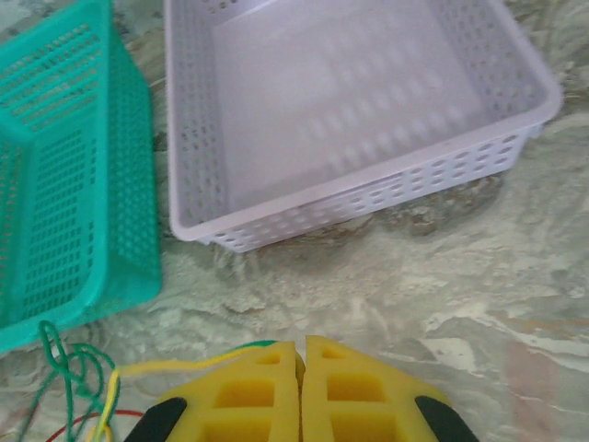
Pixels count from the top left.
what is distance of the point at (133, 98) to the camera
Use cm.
38.7
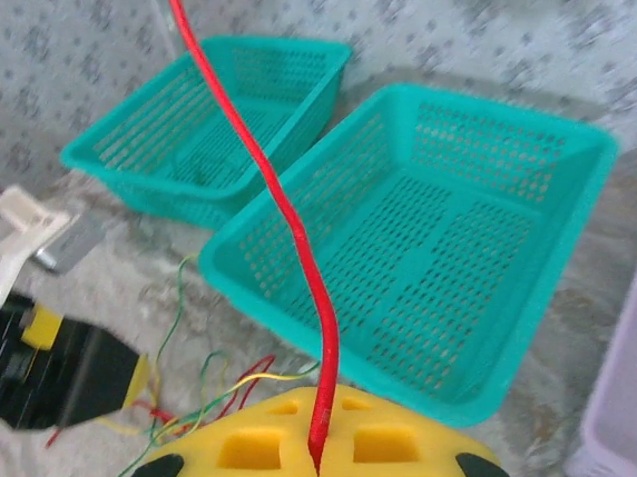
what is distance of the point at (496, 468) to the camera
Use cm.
6.0
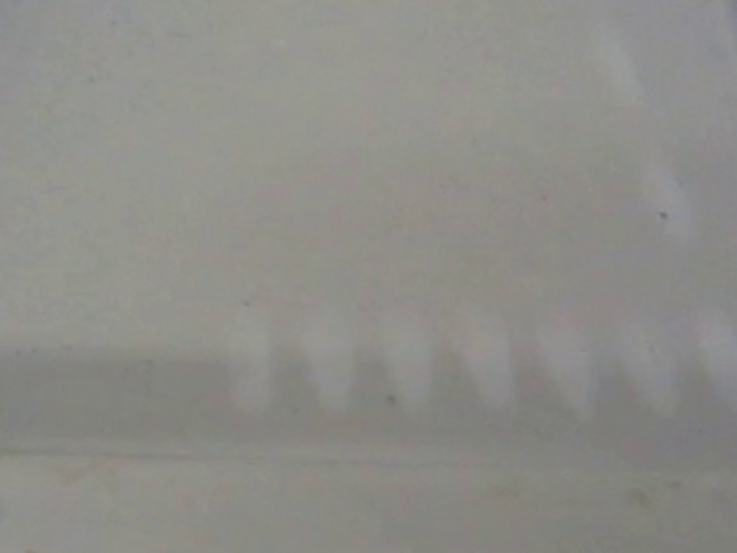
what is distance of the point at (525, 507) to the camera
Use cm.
7.5
